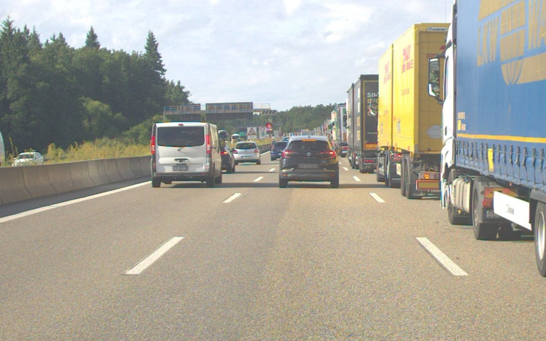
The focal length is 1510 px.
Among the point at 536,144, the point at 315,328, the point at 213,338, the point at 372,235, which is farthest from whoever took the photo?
the point at 372,235

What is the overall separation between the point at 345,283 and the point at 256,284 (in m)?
0.95

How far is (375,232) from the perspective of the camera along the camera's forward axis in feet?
77.1

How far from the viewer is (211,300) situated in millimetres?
14144

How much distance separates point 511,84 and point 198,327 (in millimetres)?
8186

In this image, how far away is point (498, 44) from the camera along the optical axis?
2032 centimetres

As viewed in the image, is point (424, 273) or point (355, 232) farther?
point (355, 232)

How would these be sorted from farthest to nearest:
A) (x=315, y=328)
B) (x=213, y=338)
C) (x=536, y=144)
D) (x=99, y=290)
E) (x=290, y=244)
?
1. (x=290, y=244)
2. (x=536, y=144)
3. (x=99, y=290)
4. (x=315, y=328)
5. (x=213, y=338)

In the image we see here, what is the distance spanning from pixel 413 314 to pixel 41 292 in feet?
13.2

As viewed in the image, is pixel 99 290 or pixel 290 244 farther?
pixel 290 244

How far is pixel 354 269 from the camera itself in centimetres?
1722

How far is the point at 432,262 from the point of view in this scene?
59.4 ft

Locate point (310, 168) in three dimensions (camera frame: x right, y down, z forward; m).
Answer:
(1.09, -0.05, 43.25)

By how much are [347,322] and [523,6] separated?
23.3 ft

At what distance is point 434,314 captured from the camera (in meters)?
12.9

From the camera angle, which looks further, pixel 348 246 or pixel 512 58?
pixel 348 246

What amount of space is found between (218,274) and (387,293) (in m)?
2.65

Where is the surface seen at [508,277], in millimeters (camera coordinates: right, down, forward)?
(2534, 1144, 16136)

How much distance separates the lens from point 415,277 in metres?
16.2

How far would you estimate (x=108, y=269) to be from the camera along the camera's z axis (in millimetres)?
17236

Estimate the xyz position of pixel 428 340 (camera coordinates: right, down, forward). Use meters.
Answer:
(1.17, 1.26, 11.27)

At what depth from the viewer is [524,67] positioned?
58.9ft

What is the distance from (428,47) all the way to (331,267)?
53.6ft
